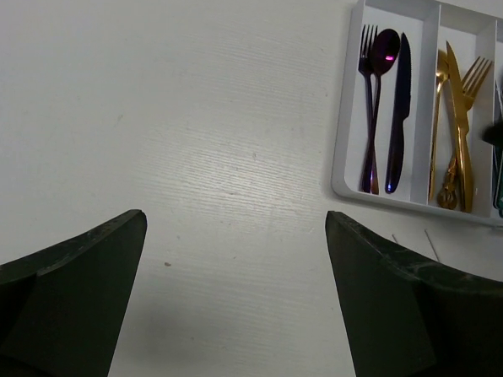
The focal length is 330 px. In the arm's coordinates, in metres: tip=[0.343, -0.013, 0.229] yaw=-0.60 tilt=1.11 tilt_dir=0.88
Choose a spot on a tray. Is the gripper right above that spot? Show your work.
Tray: pixel (431, 22)
Where the gripper would land: (205, 239)
Offset right in the image ≈ 0.283 m
Offset up in the image ≈ 0.281 m
Image right, in the arm's axes = (cos(yaw), sin(yaw)) = (cos(-0.60), sin(-0.60)) = (0.825, -0.565)
Image up, in the arm's axes = (-sin(yaw), cos(yaw)) = (0.565, 0.825)
Move = offset right × image right + offset up × image up = 0.283 × (0.825, -0.565) + 0.281 × (0.565, 0.825) = (0.392, 0.072) m
New position = tip + move = (0.343, -0.013) + (0.392, 0.072) = (0.735, 0.059) m
Distance to move = √(0.392² + 0.072²) = 0.399 m
Lined up (within 0.02 m)? 0.399 ≥ 0.02, so no
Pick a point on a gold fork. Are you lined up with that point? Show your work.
Gold fork: pixel (473, 81)
Where the gripper would land: (205, 239)
Offset right in the image ≈ 0.341 m
Offset up in the image ≈ 0.207 m
Image right, in the arm's axes = (cos(yaw), sin(yaw)) = (cos(-0.60), sin(-0.60)) = (0.825, -0.565)
Image up, in the arm's axes = (-sin(yaw), cos(yaw)) = (0.565, 0.825)
Move = offset right × image right + offset up × image up = 0.341 × (0.825, -0.565) + 0.207 × (0.565, 0.825) = (0.398, -0.022) m
New position = tip + move = (0.343, -0.013) + (0.398, -0.022) = (0.741, -0.035) m
Distance to move = √(0.398² + (-0.022)²) = 0.399 m
Lined up (within 0.02 m)? 0.399 ≥ 0.02, so no
